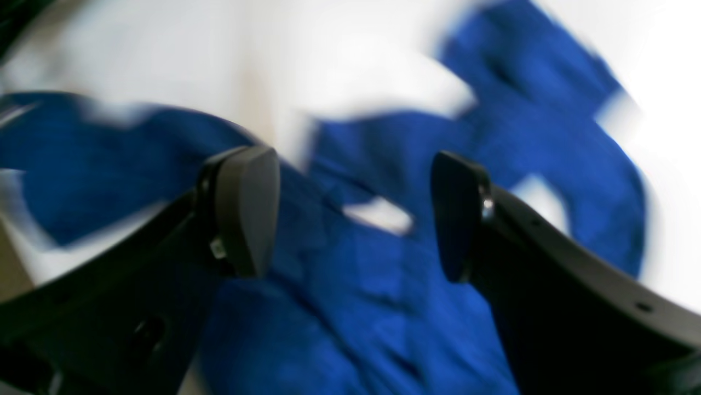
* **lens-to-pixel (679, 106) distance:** 24 centimeters
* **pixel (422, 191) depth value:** 22 centimeters
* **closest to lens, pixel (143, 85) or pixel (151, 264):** pixel (151, 264)
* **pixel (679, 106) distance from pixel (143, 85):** 42 centimeters
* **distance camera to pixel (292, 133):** 22 centimeters
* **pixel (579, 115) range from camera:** 23 centimeters
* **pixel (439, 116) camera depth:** 23 centimeters
